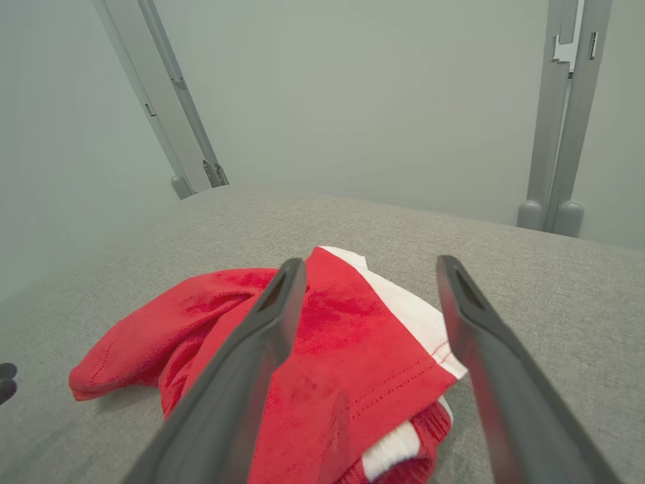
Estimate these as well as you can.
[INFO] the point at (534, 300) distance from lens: 23.1 cm
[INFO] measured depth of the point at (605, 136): 45.6 cm
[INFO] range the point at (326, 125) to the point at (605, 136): 53.5 cm
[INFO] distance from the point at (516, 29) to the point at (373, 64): 25.1 cm
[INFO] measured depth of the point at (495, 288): 24.8 cm
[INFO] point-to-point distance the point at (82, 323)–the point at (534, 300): 40.5 cm
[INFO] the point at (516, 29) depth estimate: 45.0 cm
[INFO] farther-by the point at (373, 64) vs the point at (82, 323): 27.7 cm
